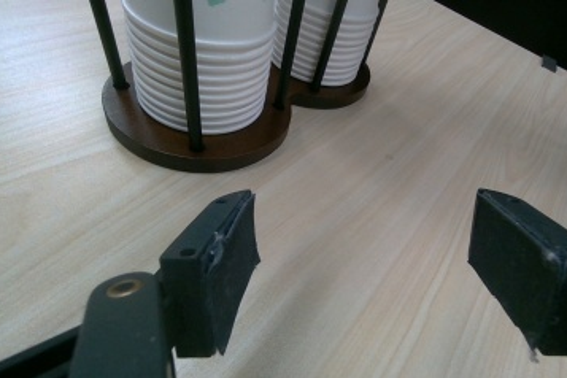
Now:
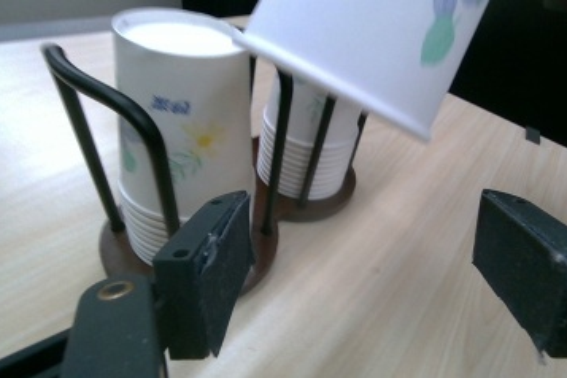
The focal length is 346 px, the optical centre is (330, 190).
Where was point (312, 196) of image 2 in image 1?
[325, 80]
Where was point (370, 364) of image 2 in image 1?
[384, 233]
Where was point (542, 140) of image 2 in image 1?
[558, 69]
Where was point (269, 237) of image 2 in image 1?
[281, 112]
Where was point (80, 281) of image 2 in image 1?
[84, 133]
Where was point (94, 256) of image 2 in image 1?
[98, 113]
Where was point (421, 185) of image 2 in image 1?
[436, 91]
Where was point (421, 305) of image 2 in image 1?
[434, 191]
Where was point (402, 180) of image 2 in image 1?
[416, 85]
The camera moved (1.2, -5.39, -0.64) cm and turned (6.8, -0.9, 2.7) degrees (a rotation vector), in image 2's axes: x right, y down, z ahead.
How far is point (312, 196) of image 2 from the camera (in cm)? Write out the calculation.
Match in image 1: (325, 80)
Lens distortion: small
Without the rotation = (325, 80) rotated by (-6.8, 0.9, -2.7) degrees = (326, 124)
Shift in y = 124 - 196 = -72 px
Pixels from centre = 124 - 190 = -66 px
Depth = (focal length · move down - pixels from centre · move ahead) / shift = (346 · (-5.39) - (-66) · (-0.64)) / (-72) = (-1864.94 - 42.24) / (-72) = -1907.18 / (-72) = 26.5 cm
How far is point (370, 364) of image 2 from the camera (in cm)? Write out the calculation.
Match in image 1: (384, 233)
Lens distortion: small
Without the rotation = (384, 233) rotated by (-6.8, 0.9, -2.7) degrees = (394, 273)
Shift in y = 273 - 364 = -91 px
Pixels from centre = 273 - 190 = 83 px
Depth = (focal length · move down - pixels from centre · move ahead) / shift = (346 · (-5.39) - 83 · (-0.64)) / (-91) = (-1864.94 - (-53.12)) / (-91) = -1811.82 / (-91) = 19.9 cm
